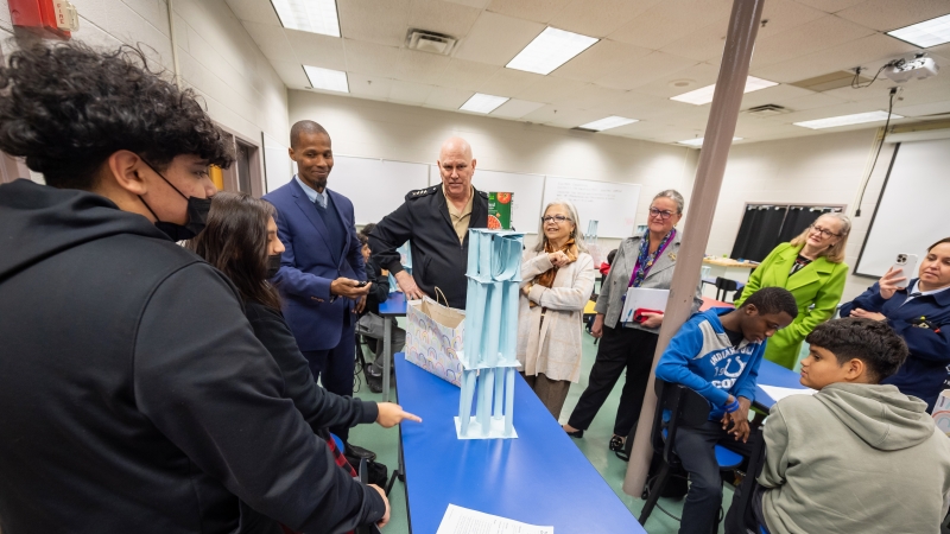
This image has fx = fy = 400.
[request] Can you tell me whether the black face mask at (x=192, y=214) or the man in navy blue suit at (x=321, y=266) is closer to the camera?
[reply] The black face mask
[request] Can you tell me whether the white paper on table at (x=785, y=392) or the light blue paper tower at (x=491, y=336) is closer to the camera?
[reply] The light blue paper tower
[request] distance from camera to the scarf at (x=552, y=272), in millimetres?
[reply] 1863 millimetres
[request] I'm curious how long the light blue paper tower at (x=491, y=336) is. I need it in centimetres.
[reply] 58.0 centimetres
